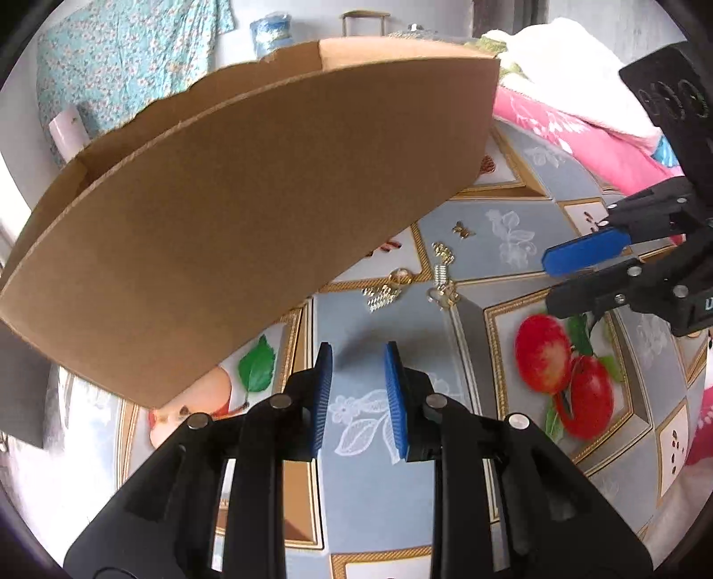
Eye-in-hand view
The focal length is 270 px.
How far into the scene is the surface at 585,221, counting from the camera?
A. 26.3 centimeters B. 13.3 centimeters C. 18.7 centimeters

C. 18.7 centimeters

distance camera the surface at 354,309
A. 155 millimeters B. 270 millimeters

A. 155 millimeters

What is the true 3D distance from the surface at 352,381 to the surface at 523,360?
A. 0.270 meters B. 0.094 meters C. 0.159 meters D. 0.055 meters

B. 0.094 meters

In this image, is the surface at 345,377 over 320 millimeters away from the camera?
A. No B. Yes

A. No

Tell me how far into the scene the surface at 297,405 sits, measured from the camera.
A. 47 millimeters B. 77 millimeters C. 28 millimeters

B. 77 millimeters

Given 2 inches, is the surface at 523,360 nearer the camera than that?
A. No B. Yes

A. No

